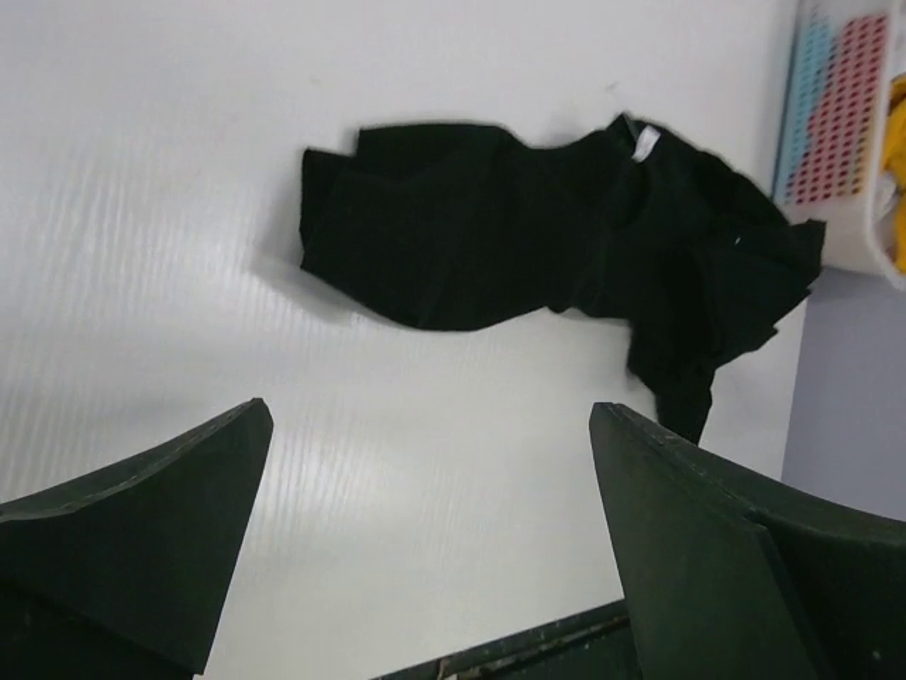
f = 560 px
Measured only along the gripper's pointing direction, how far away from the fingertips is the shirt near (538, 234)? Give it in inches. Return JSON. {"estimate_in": 6.5}
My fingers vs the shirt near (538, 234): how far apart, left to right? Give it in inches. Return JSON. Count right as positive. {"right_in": 2.1}
